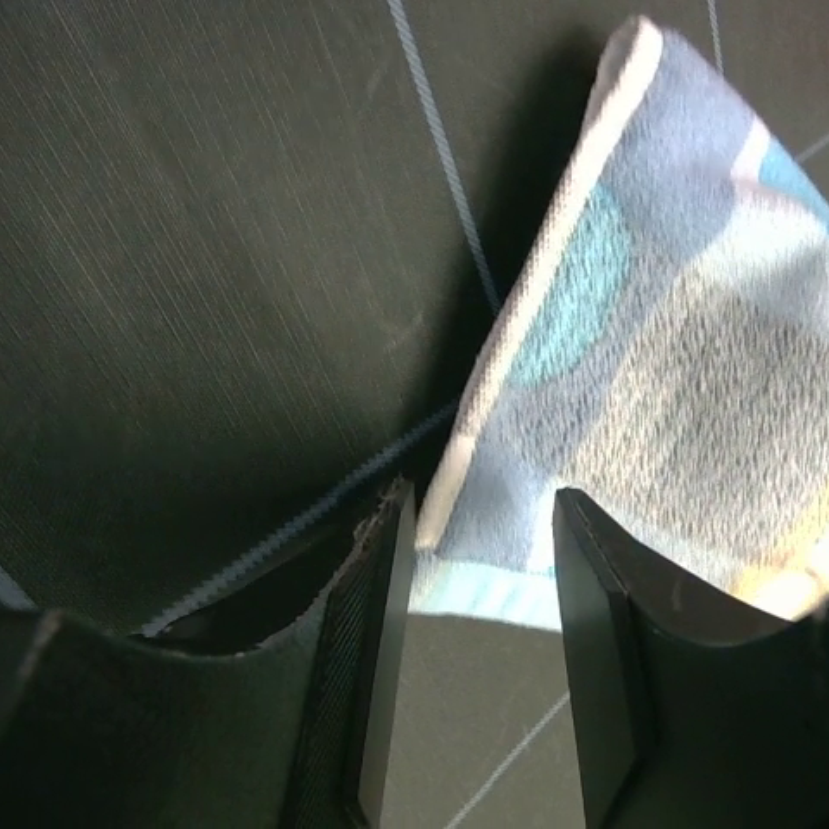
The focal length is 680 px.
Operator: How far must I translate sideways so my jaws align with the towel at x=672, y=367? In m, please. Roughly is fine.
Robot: Right by 0.04 meters.
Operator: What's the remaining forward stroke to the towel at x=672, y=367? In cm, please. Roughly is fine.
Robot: 3 centimeters.
